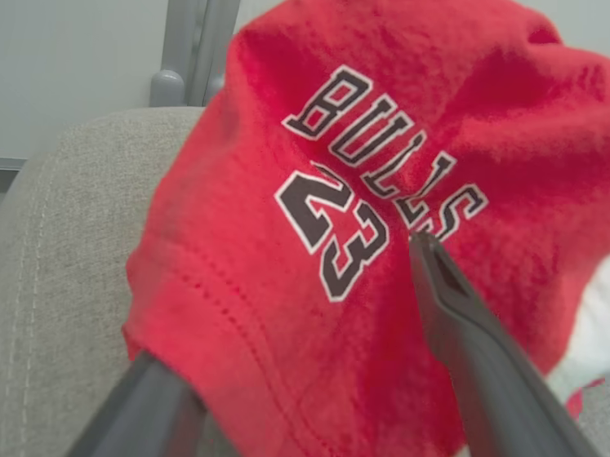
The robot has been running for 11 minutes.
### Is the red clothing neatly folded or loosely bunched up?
Loosely bunched up.

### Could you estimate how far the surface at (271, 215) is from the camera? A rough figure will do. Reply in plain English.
The camera is separated from the surface at (271, 215) by 11 cm.

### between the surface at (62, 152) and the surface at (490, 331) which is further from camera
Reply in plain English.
Of the surface at (62, 152) and the surface at (490, 331), the more remote from the camera is the surface at (62, 152).

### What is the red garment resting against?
The red garment is draped over a grey fabric-covered surface.

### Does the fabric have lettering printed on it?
Yes, it does.

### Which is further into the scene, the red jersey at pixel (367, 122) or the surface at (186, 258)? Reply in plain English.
In this photo, of the red jersey at pixel (367, 122) and the surface at (186, 258), the more distant one is the red jersey at pixel (367, 122).

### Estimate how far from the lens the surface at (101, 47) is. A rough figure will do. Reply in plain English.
The z-distance from the camera to the surface at (101, 47) is 48 cm.

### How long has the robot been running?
11 minutes.

